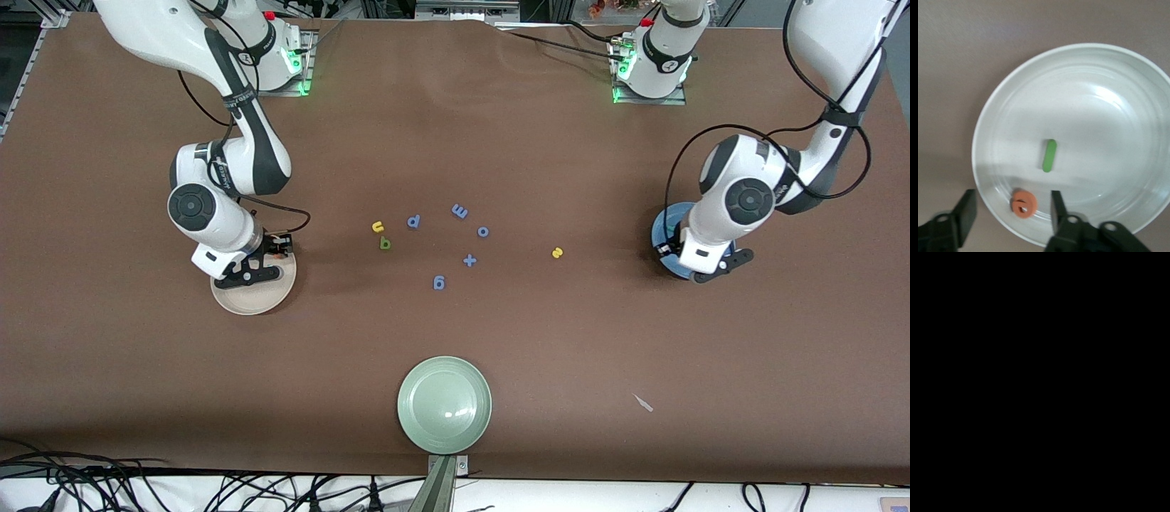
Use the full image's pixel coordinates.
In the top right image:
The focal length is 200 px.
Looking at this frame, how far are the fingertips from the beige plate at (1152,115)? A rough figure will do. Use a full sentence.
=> The distance separating the beige plate at (1152,115) from the fingertips is 6in.
